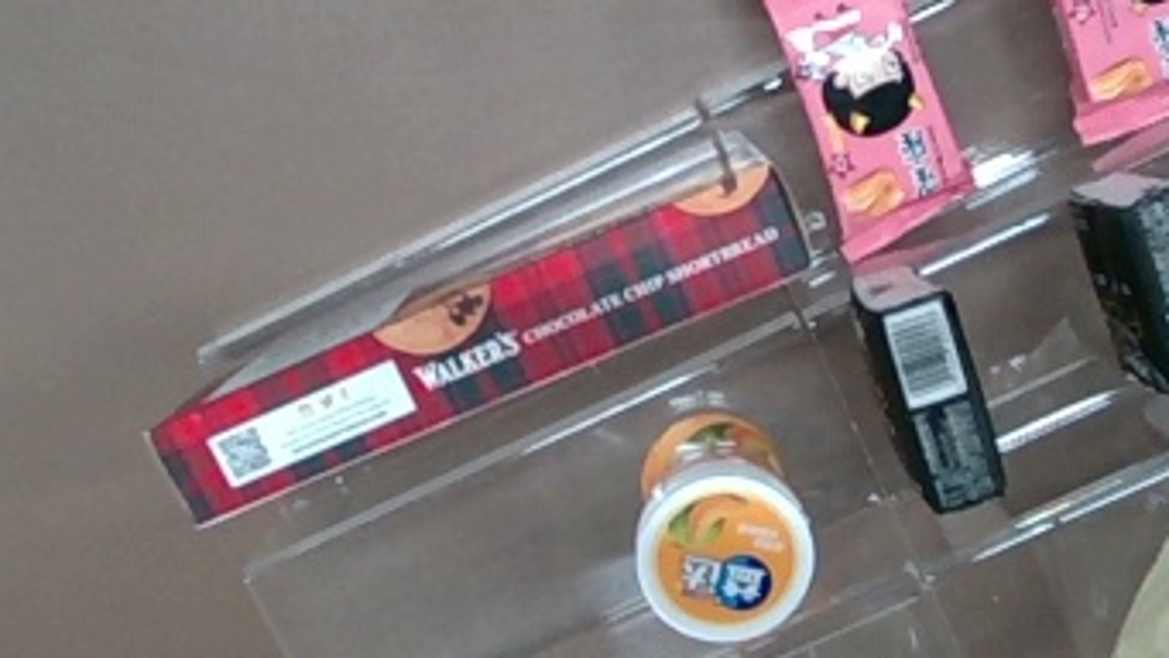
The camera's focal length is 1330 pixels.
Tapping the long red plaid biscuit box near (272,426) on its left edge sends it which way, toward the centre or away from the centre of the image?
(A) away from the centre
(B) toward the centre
B
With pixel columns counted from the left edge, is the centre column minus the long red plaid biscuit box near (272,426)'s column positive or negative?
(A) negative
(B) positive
B
